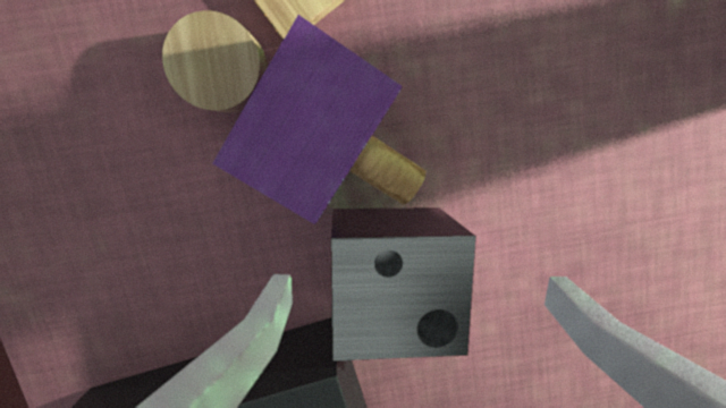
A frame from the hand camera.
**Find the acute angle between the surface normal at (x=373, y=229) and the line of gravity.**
90°

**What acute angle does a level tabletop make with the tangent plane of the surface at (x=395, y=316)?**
0°

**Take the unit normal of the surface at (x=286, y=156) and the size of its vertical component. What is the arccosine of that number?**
0°

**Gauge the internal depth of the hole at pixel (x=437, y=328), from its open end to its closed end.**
3 cm

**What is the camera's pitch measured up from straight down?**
12°

